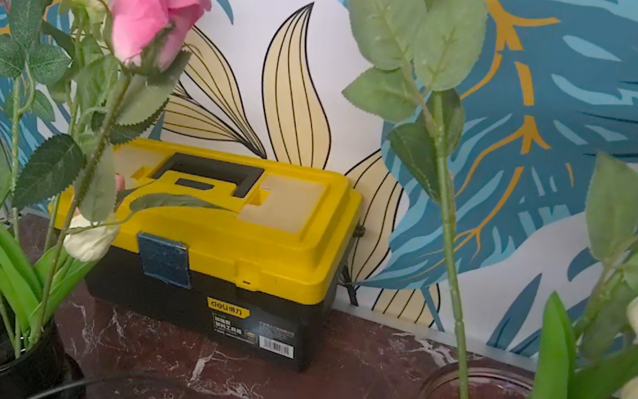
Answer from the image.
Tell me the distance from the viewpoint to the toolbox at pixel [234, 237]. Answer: Its depth is about 47 cm.
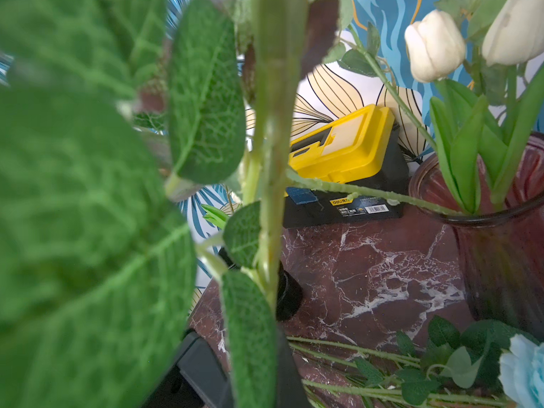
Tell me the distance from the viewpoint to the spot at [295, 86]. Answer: Its depth is about 6 cm.
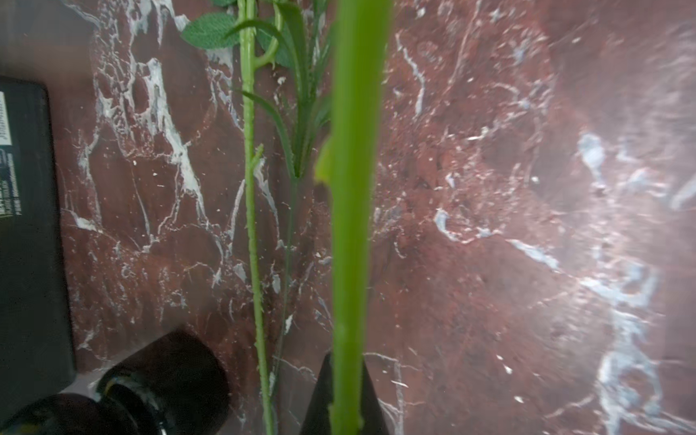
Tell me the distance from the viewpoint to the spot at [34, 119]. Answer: Its depth is about 24 cm.
